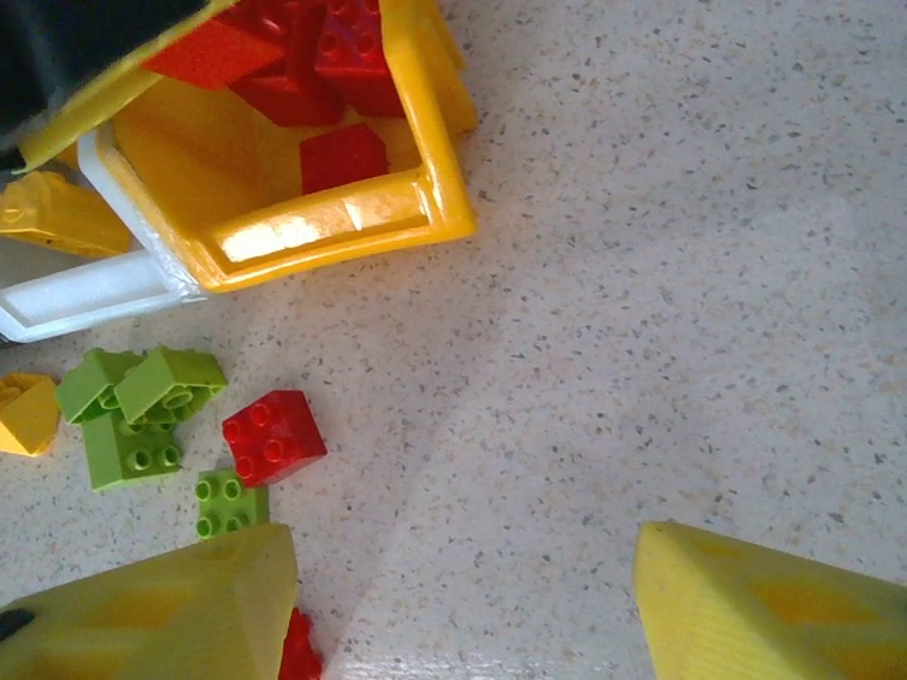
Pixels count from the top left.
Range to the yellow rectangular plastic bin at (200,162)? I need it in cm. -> Close to 22.5 centimeters.
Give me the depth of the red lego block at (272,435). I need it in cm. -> 22.8 centimeters, roughly.
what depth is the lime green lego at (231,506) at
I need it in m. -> Around 0.243 meters.
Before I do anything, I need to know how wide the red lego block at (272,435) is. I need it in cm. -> roughly 3.5 centimeters
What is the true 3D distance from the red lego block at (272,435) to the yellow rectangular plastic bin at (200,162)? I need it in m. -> ~0.116 meters
